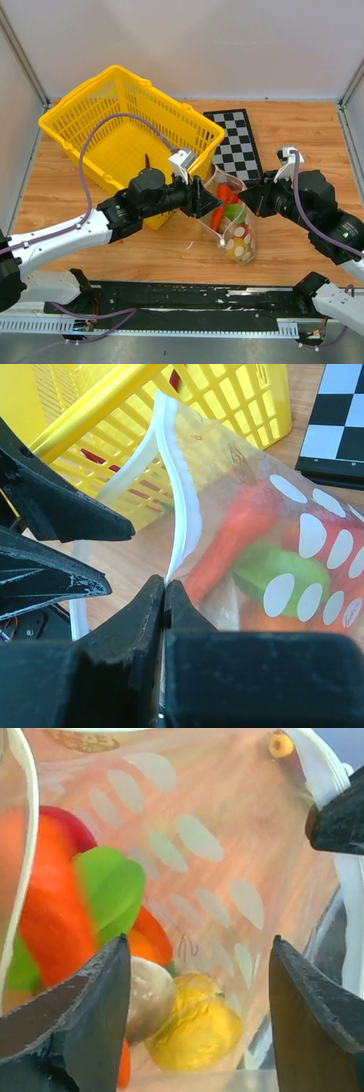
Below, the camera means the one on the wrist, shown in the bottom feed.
What's the distance from my viewpoint to the spot at [327, 797]?
A: 340 mm
B: 236 mm
C: 164 mm
C
What depth would a depth sensor at the camera report for the spot at [76, 901]?
A: 234 mm
B: 127 mm
A
Distance, the spot at [116, 889] to the spot at [182, 1030]?
A: 26 mm
B: 49 mm
C: 94 mm
C
Could you estimate how far the spot at [182, 1030] is from the camera?
A: 752 mm
B: 294 mm
C: 1202 mm
D: 470 mm
B
How far back from the lens is the spot at [336, 998]?
A: 98 mm
B: 180 mm
C: 331 mm
A
